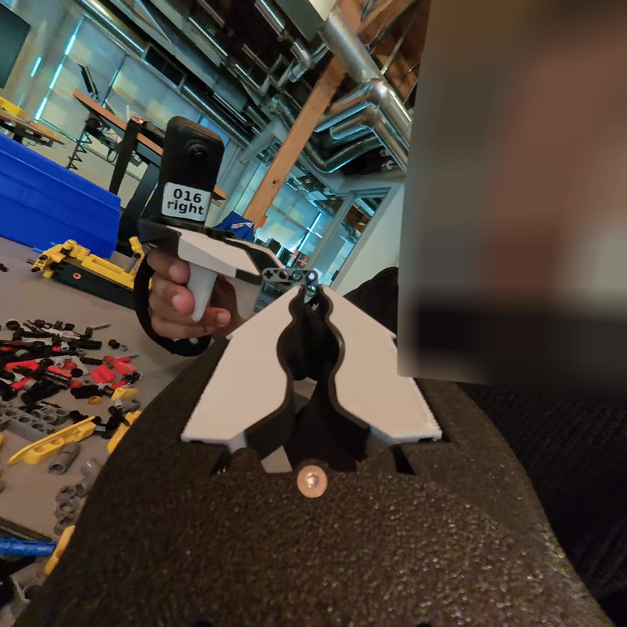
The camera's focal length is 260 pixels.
camera-to-yellow-black part-built model at (85, 268) distance - 32.6 centimeters
depth gap the spot at (570, 426) vs the small grey holed beam at (288, 275) - 5.5 centimeters
the blue bin at (51, 197) depth (from camera) - 34.6 centimeters
camera-nearest of the spot at (291, 162) and the spot at (59, 11) - the spot at (291, 162)
the spot at (215, 326) distance from lens - 23.1 centimeters
